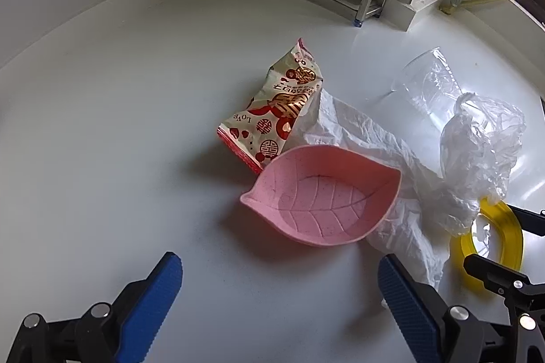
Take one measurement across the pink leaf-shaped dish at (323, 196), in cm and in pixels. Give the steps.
True span ≈ 7.6 cm
Edges: (263, 171), (381, 219)
Apparent span = sqrt((381 - 263)^2 + (219 - 171)^2) = 127 px
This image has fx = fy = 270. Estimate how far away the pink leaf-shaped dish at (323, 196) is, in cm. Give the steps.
Distance = focal length * true span / apparent span = 270 * 7.6 / 127 = 16.2 cm
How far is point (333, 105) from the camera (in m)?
0.189
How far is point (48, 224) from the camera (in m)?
0.136
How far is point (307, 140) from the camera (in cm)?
17.5
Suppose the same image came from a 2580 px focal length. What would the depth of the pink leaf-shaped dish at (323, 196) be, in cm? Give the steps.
Distance = focal length * true span / apparent span = 2580 * 7.6 / 127 = 154.4 cm
